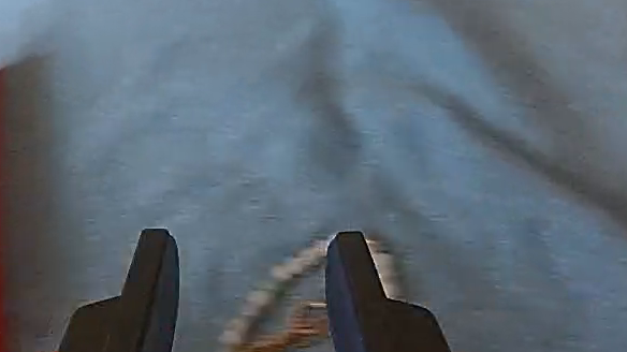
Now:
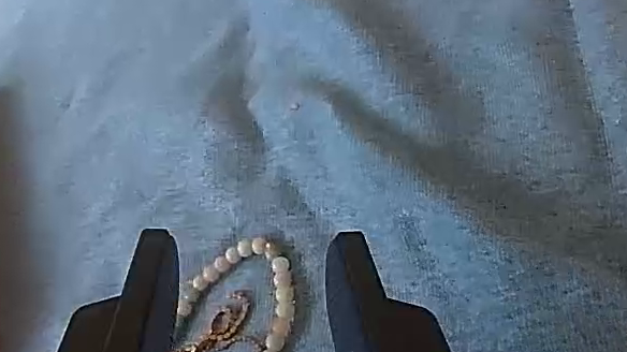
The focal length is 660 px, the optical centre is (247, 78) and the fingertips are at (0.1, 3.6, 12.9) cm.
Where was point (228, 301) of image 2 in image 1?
[319, 294]
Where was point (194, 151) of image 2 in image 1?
[276, 142]
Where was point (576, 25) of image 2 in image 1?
out of view
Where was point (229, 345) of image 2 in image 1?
[319, 340]
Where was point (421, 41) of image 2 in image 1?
[534, 61]
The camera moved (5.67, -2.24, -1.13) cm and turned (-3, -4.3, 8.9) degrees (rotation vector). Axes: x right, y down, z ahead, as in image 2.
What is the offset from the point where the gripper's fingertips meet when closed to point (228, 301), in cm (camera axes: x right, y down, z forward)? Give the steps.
In image 1: (319, 294)
Lens distortion: small
With the camera's turn undone = (319, 294) rotated by (3, 4.3, -8.9) degrees = (398, 242)
Parallax in x = 398 - 228 = 170 px
Pixels from centre = 398 - 247 = 151 px
Depth = (focal length · move right - pixels from centre · move ahead) / parallax = (660 · 5.67 - 151 · (-1.13)) / 170 = (3742.2 - (-170.63)) / 170 = 3912.83 / 170 = 23.0 cm
Right of the camera ≈ -0.7 cm
Down from the camera ≈ 8.1 cm
Offset = (right, down, depth) - fingertips = (-0.7, 8.1, 23.0) - (0.1, 3.6, 12.9) = (-0.8, 4.5, 10.1) cm
Between the fingers? no
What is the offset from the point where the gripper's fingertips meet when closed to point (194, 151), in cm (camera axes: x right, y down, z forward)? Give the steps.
In image 1: (276, 142)
Lens distortion: small
With the camera's turn undone = (276, 142) rotated by (3, 4.3, -8.9) degrees = (332, 99)
Parallax in x = 332 - 194 = 138 px
Pixels from centre = 332 - 247 = 85 px
Depth = (focal length · move right - pixels from centre · move ahead) / parallax = (660 · 5.67 - 85 · (-1.13)) / 138 = (3742.2 - (-96.05)) / 138 = 3838.25 / 138 = 27.8 cm
Right of the camera = (x - centre x) · depth / focal length = (194 - 247) · 27.8 / 660 = -2.2 cm
Down from the camera = (y - centre y) · depth / focal length = (151 - 78) · 27.8 / 660 = 3.1 cm
Offset = (right, down, depth) - fingertips = (-2.2, 3.1, 27.8) - (0.1, 3.6, 12.9) = (-2.3, -0.5, 14.9) cm
Between the fingers? no
